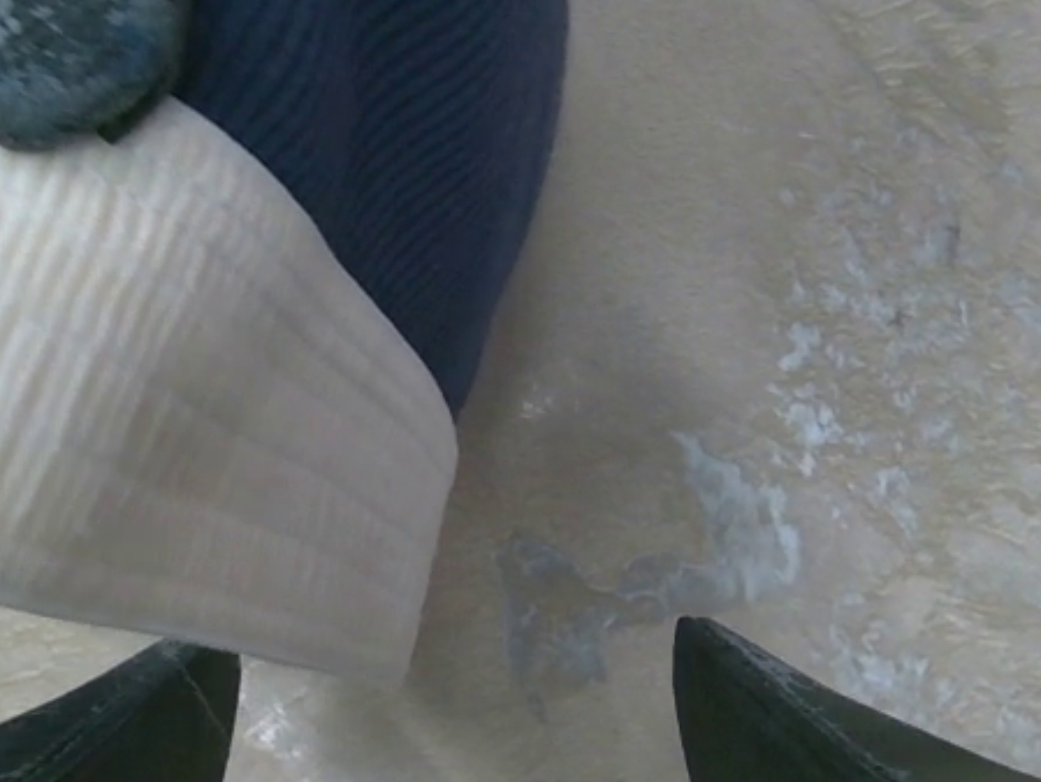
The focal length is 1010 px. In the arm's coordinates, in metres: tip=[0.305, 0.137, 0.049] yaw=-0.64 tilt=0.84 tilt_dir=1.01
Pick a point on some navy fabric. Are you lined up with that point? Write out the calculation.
Navy fabric: at (379, 26)
Going straight down, the gripper lands at: (473, 604)
Gap right in the picture ≈ 0.001 m
Gap up in the picture ≈ 0.059 m
Picture right, in the arm's axes = (cos(yaw), sin(yaw)) = (cos(-0.64), sin(-0.64)) = (0.802, -0.597)
Picture up, in the arm's axes = (-sin(yaw), cos(yaw)) = (0.597, 0.802)
Move = gap right * picture right + gap up * picture up = 0.001 * (0.802, -0.597) + 0.059 * (0.597, 0.802) = (0.036, 0.047) m
New position = tip + move = (0.305, 0.137) + (0.036, 0.047) = (0.341, 0.184) m
Length of the move = sqrt(0.036^2 + 0.047^2) = 0.059 m
Lined up (within 0.02 m)? 0.059 >= 0.02, so no
